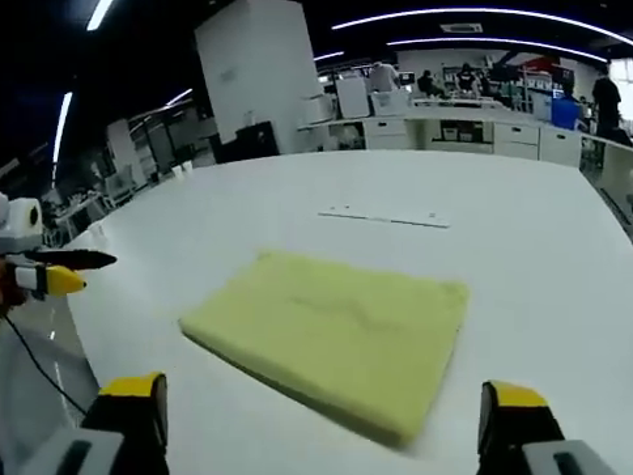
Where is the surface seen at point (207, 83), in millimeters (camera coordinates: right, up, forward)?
(-1320, 1895, 2783)

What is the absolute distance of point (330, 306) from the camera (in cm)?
36.5

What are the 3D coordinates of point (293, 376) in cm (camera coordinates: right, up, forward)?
(-2.6, -15.3, 27.7)

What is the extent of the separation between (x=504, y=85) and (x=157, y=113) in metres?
7.266

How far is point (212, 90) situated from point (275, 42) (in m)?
0.937

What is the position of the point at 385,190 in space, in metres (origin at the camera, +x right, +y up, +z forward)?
(0.180, 0.125, 0.701)

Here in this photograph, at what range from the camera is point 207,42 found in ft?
8.153

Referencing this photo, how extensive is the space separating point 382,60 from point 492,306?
6.499 m

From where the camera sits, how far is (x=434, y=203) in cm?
58.1

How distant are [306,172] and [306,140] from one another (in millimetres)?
2142

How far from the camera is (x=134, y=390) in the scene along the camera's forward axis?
2.86 inches

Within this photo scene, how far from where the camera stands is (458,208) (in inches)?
21.37

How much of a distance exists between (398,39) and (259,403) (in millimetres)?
6677

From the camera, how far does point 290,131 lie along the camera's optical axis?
2.849 m

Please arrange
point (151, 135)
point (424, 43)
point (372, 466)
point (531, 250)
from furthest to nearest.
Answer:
point (151, 135) → point (424, 43) → point (531, 250) → point (372, 466)

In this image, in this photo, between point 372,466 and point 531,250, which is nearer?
point 372,466

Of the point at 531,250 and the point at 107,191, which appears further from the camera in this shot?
the point at 107,191

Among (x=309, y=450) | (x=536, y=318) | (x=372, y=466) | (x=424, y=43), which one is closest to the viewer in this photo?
(x=372, y=466)

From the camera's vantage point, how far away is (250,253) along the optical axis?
21.61 inches

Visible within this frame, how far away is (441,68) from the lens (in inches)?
182.01

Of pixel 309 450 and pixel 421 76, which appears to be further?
pixel 421 76

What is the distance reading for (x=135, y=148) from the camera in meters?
4.891

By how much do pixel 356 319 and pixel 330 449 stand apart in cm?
16.9
